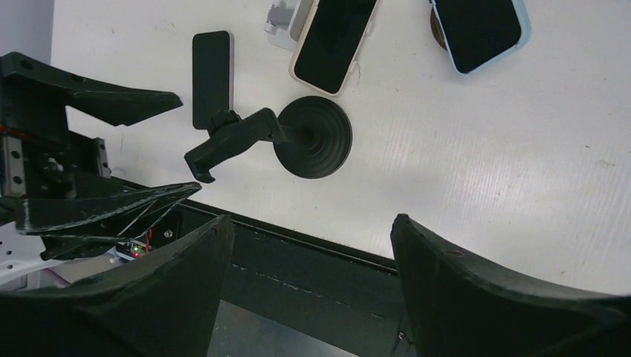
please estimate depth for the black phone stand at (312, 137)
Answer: 43 cm.
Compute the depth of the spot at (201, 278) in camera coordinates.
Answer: 11 cm.
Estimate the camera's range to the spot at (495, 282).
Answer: 7 cm.
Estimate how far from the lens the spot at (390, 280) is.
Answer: 42 cm.
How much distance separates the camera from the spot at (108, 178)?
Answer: 30 cm.
